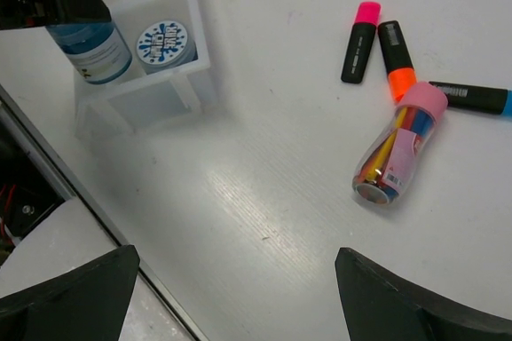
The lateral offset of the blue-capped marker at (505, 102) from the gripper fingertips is 256 mm right.
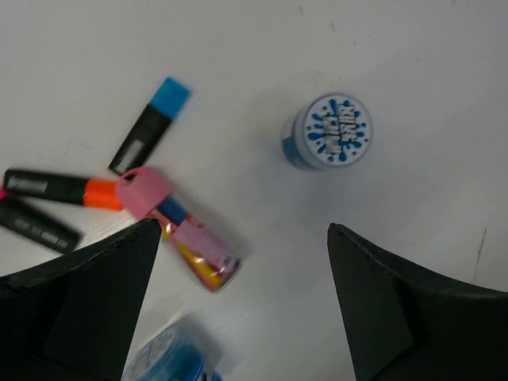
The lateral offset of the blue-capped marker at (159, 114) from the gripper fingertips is 83 mm left.
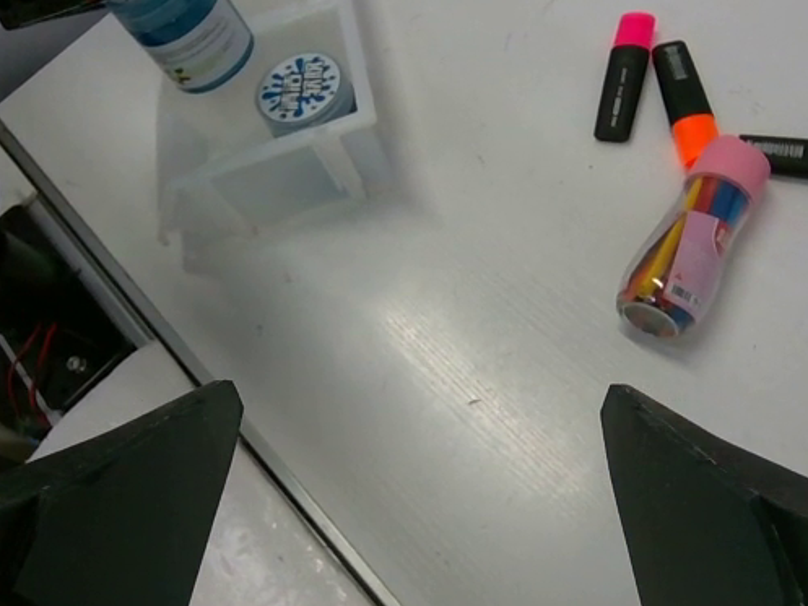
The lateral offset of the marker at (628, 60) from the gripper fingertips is 132 mm right.
